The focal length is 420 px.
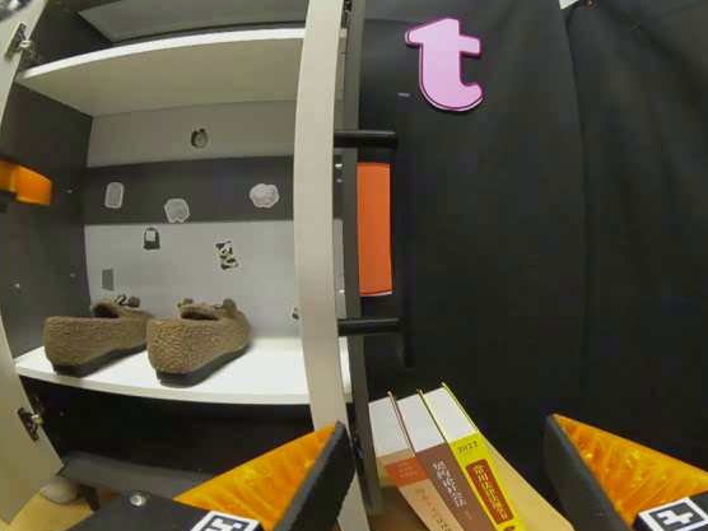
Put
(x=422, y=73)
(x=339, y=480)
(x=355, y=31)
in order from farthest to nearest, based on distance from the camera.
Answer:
(x=422, y=73) > (x=355, y=31) > (x=339, y=480)

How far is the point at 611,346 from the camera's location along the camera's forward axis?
2.747 ft

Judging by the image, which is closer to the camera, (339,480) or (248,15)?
(339,480)

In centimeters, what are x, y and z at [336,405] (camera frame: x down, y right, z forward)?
(6.7, -0.9, 16.3)

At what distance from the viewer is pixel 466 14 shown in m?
0.821

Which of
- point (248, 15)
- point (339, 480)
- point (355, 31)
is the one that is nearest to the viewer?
point (339, 480)

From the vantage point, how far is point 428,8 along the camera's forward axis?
0.809m

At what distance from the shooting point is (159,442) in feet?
1.913

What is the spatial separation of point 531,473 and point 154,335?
3.385 ft

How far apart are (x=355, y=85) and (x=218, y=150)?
15.58 inches

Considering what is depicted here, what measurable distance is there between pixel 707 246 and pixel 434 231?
58.8cm

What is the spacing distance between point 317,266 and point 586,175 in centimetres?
97.8

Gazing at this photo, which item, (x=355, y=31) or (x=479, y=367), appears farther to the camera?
(x=479, y=367)

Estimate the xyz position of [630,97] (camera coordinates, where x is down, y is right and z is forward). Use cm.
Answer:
(-47.1, 66.6, 74.9)

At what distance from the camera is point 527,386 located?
89.4 centimetres

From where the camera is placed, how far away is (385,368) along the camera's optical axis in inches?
33.51

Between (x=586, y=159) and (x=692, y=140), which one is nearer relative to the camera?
(x=692, y=140)

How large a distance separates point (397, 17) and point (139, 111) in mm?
634

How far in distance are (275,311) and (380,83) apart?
1.876 feet

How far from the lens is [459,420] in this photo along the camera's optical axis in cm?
47.0

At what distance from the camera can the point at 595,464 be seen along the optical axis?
9.8cm

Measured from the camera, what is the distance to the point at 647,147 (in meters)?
0.724

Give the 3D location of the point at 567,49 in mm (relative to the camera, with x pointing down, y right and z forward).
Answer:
(-666, 549, 837)
